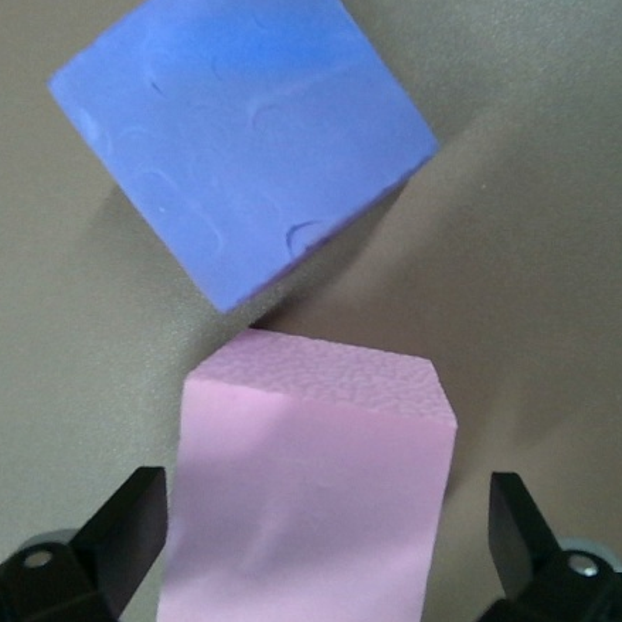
Break down the path from the hand to the block @ x=242, y=112 into its three gripper-frame parts.

The block @ x=242, y=112 is 0.013 m left, 0.102 m up and 0.047 m back.

